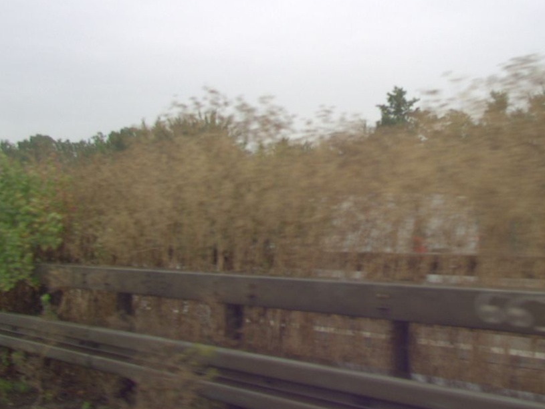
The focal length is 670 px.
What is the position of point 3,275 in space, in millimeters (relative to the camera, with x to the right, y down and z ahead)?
(-2269, 591, 5887)

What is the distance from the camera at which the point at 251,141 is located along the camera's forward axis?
5.29 metres

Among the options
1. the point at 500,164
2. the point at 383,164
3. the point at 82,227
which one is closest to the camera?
the point at 500,164

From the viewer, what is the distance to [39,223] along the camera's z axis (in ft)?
20.0

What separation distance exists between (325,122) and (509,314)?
3.43 m

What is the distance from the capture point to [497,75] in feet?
12.3

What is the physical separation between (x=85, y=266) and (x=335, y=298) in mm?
2255

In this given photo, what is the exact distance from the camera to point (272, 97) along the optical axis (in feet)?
16.3

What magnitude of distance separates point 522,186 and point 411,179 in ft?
1.89

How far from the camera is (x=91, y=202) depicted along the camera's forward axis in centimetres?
645

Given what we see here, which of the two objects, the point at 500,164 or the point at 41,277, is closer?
the point at 500,164

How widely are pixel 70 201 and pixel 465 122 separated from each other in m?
3.80

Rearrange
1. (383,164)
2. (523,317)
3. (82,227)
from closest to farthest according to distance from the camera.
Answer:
(523,317), (383,164), (82,227)

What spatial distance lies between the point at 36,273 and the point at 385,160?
3595 mm

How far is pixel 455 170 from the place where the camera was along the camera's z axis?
3.54m

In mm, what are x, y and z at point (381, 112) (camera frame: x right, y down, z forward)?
(6411, -5186, 38547)

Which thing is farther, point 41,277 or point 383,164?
point 41,277

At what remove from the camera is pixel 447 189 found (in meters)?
3.45

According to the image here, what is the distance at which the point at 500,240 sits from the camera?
3280mm

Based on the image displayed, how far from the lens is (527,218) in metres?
3.35

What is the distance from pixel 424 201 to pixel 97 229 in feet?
11.7

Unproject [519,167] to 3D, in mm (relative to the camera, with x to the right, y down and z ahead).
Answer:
(1173, -174, 3064)
